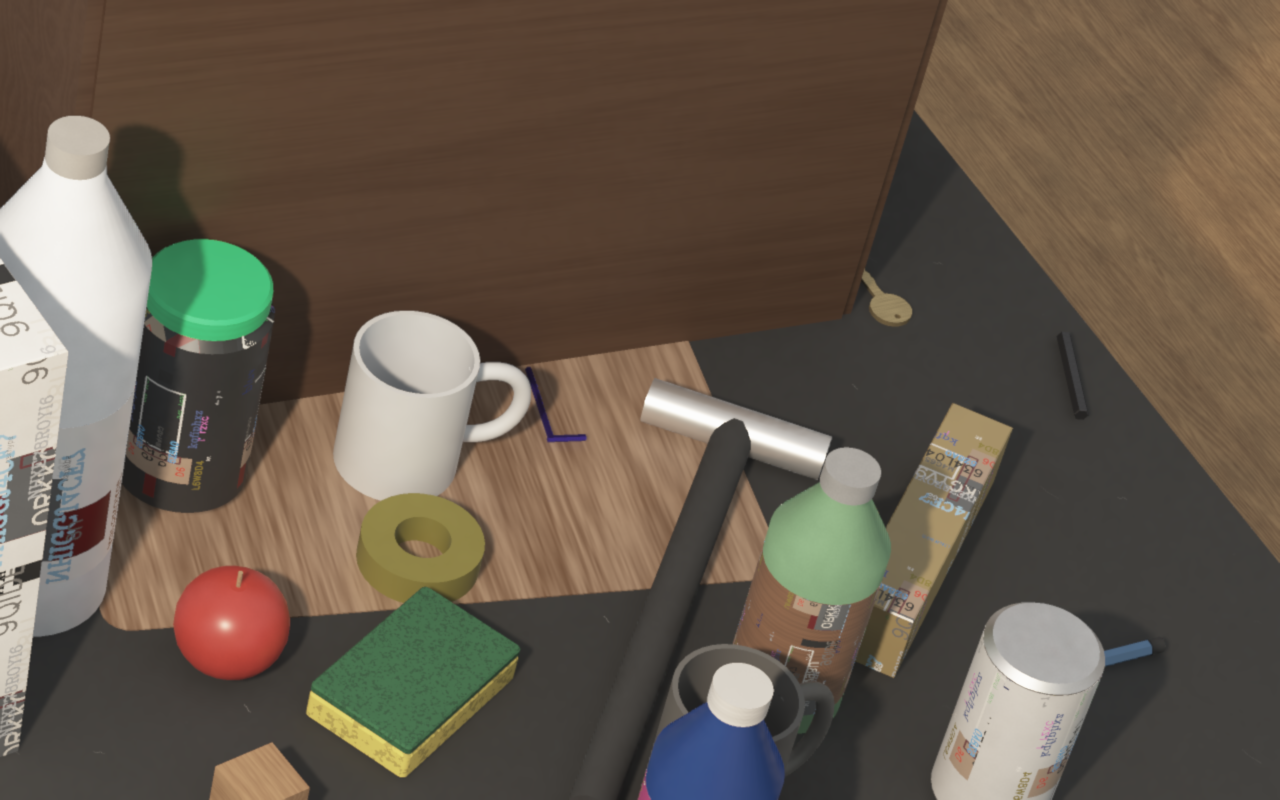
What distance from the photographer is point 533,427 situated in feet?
7.290

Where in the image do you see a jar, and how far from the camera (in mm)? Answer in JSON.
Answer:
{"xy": [198, 376], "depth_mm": 2038}

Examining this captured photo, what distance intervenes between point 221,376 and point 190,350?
0.083 feet

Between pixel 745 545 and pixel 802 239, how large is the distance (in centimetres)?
20.8

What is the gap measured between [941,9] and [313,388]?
16.70 inches

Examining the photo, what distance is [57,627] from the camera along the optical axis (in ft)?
6.655

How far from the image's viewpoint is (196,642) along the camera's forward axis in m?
1.998

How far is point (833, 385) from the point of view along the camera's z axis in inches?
90.64

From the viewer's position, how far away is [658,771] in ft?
6.117

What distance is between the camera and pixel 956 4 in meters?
3.778

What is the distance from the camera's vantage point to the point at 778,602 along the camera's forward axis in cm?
202.6

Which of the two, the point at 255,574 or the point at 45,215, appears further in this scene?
the point at 255,574

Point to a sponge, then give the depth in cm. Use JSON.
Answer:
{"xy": [413, 681], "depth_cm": 202.3}

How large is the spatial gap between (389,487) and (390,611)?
0.085 meters

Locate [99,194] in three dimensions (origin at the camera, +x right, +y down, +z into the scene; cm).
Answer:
(-26.5, -10.1, 186.3)

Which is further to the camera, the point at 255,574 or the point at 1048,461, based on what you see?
the point at 1048,461

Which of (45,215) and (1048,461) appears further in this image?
(1048,461)

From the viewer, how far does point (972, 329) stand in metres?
2.366

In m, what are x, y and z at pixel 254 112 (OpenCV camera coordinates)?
(-0.206, -0.154, 2.030)
